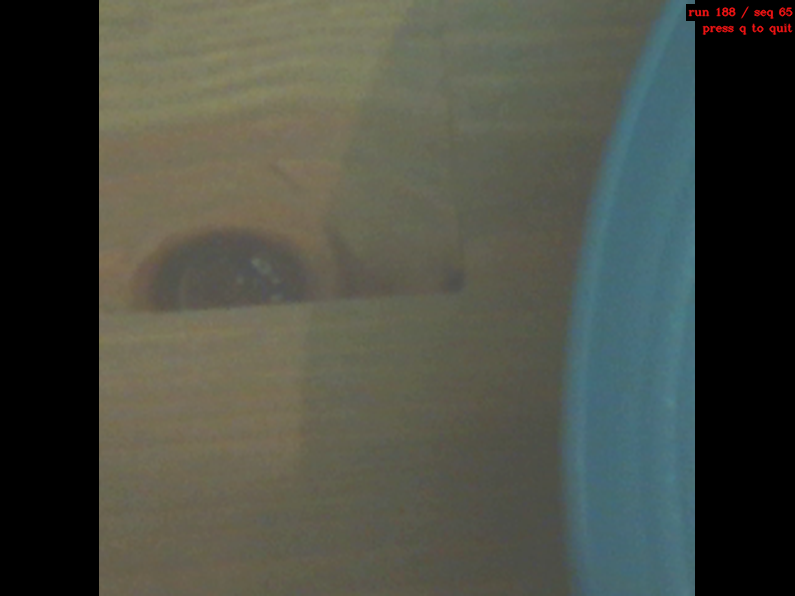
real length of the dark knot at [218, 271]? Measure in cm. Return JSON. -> {"result_cm": 1.9}
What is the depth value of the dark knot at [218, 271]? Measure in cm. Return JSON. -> {"result_cm": 17.0}
